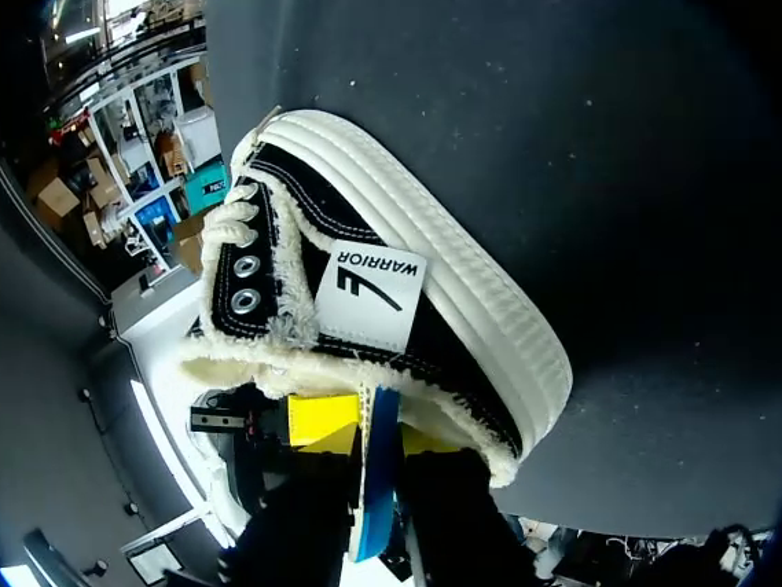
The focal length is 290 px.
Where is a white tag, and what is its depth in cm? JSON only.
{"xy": [370, 286], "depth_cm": 9.8}
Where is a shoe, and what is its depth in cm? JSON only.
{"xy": [480, 374], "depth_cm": 9.1}
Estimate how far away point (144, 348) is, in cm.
284.5
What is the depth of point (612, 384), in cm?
8.0
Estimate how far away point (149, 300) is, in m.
2.856
